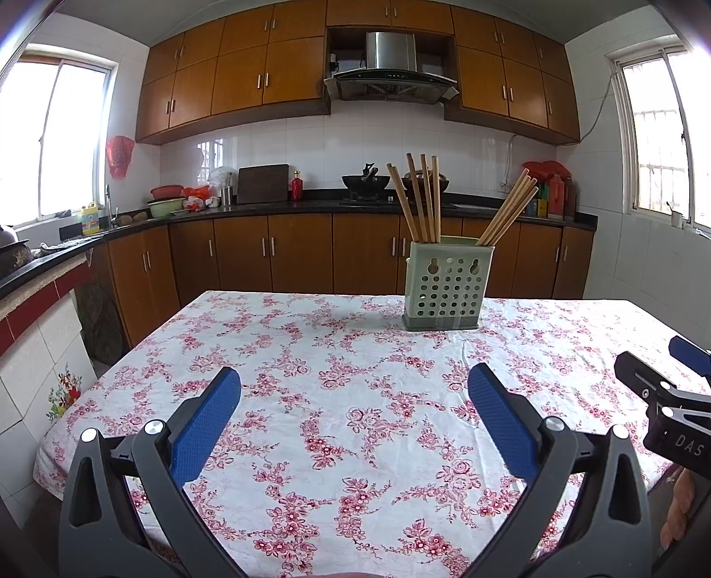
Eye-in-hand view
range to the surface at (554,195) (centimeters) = 157.2
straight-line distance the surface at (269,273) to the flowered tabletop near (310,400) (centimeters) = 144.0
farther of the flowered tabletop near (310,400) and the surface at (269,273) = surface at (269,273)
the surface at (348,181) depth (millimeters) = 1648
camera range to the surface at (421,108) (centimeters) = 175.5
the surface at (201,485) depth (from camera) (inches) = 6.2
